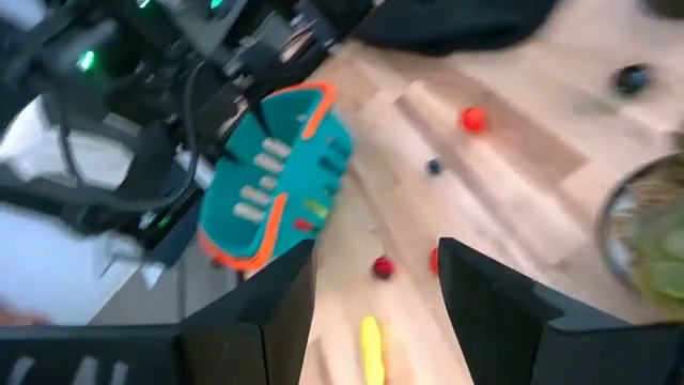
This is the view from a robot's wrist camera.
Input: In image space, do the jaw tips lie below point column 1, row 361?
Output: no
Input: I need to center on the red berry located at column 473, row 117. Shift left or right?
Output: right
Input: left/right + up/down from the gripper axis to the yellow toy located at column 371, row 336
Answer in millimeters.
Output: 11 to the right, then 188 down
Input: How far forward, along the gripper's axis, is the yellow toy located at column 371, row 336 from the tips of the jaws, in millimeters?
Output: 165
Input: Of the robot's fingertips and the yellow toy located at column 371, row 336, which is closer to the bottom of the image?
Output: the yellow toy located at column 371, row 336
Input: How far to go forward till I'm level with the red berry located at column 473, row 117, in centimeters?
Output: 25.5
